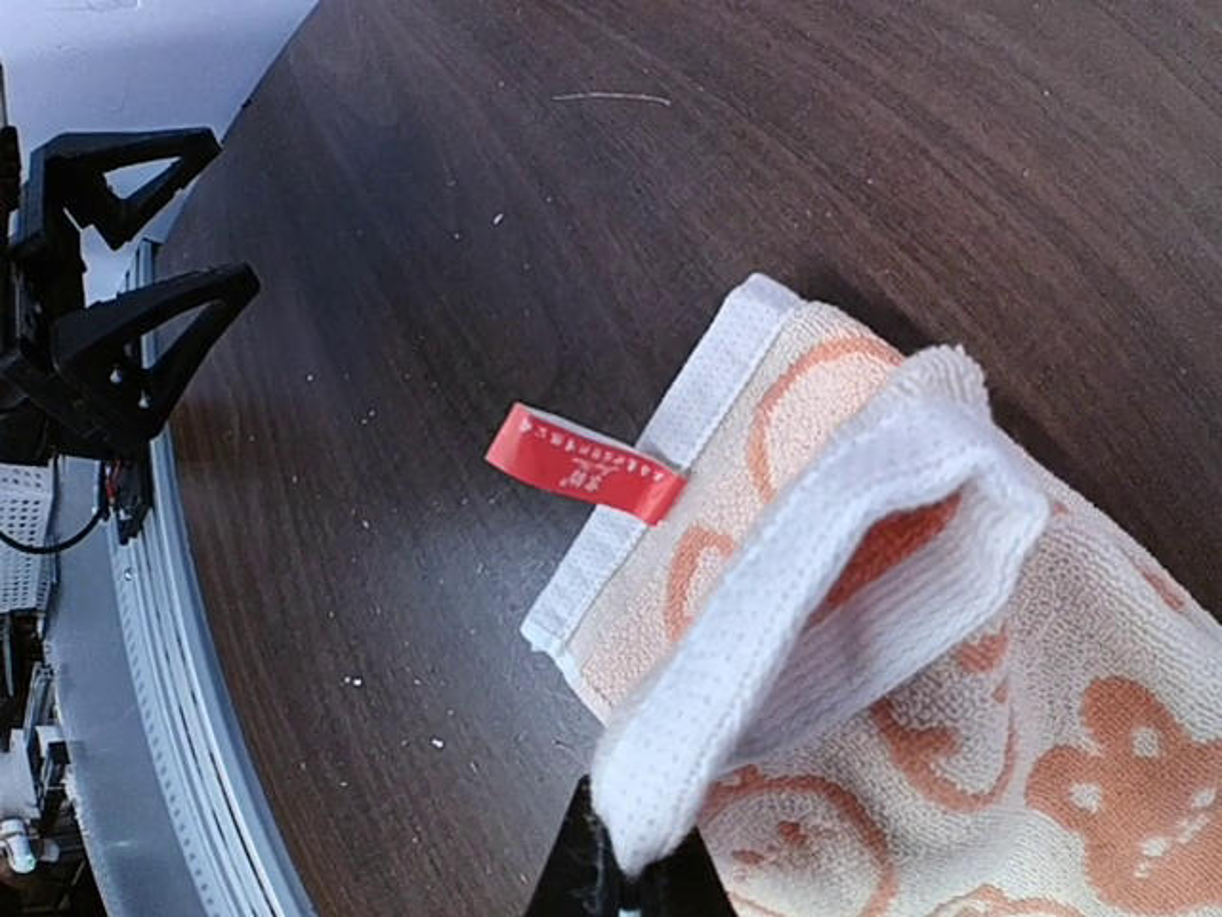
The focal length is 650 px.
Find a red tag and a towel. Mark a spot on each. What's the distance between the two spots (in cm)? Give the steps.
Red tag: pixel (541, 449), depth ≈ 14.9 cm
Towel: pixel (884, 660), depth ≈ 11.2 cm
Offset in the image plane ≈ 7.9 cm
Depth offset = 14.9 − 11.2 = 3.7 cm
Total distance = √(offset in the image plane² + depth offset²) = √(7.9² + 3.7²) = 8.7 cm
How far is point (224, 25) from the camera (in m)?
0.376
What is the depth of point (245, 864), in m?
0.283
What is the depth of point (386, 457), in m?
0.245
